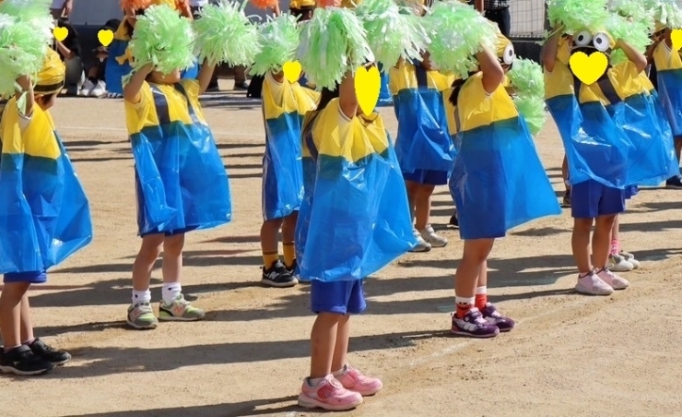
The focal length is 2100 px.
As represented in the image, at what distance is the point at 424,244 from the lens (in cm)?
1492

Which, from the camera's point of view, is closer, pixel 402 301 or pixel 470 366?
pixel 470 366

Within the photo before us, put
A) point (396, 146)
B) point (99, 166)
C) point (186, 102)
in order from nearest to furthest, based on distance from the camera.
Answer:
point (186, 102)
point (396, 146)
point (99, 166)

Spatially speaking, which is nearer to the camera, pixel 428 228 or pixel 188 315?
pixel 188 315

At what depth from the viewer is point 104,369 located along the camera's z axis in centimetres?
1047

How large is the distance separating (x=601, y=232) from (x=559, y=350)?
210 centimetres

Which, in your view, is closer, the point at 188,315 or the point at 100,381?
the point at 100,381

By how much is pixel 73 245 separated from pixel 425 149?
4463 millimetres

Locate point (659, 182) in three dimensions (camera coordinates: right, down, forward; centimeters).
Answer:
(203, -17, 1334)

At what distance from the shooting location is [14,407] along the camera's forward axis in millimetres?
9484

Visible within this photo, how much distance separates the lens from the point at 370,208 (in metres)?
9.18

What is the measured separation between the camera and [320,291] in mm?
9211

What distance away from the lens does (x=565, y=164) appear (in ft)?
53.8

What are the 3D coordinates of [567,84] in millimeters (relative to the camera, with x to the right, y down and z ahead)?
(1326, -726, 12283)

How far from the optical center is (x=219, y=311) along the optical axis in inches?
485

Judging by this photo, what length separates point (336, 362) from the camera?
379 inches

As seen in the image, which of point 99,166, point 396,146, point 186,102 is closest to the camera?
point 186,102

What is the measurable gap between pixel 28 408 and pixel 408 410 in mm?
1727

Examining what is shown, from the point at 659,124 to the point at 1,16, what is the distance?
4.80 metres

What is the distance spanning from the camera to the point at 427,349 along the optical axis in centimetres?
1093

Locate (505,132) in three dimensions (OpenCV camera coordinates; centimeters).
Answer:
(86, -40, 1095)

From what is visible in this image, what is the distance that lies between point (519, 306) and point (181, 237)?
2111 mm

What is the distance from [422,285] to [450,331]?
73.7 inches
